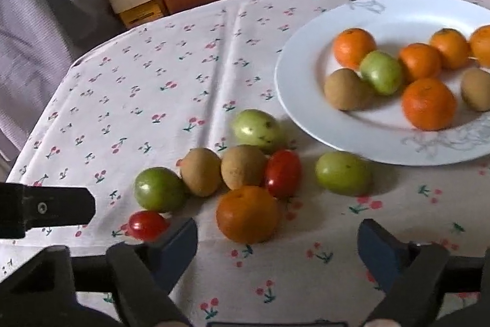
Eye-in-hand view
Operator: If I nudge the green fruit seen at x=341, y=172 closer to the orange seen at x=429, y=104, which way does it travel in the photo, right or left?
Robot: Right
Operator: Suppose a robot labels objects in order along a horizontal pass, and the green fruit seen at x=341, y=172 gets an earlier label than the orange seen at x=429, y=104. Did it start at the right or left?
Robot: Left
